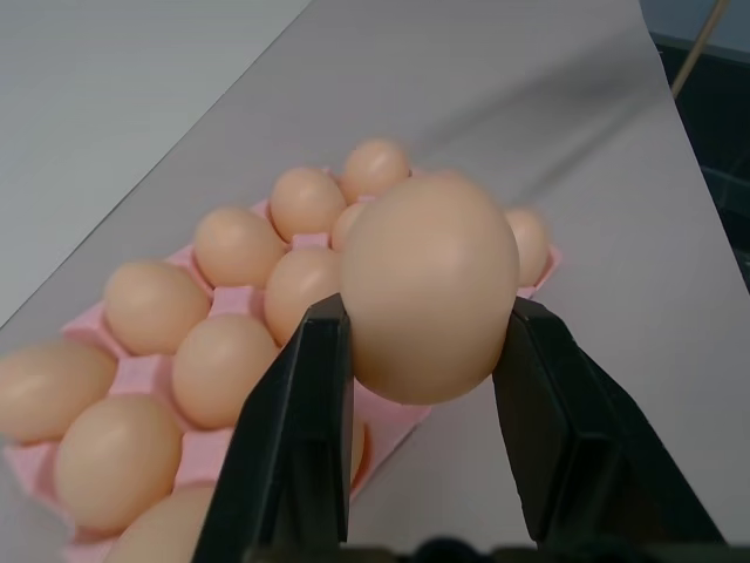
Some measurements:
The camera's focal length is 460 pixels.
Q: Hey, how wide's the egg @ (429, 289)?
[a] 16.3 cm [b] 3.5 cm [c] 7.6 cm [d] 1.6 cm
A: [b]
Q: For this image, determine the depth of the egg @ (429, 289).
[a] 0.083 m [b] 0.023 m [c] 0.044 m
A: [a]
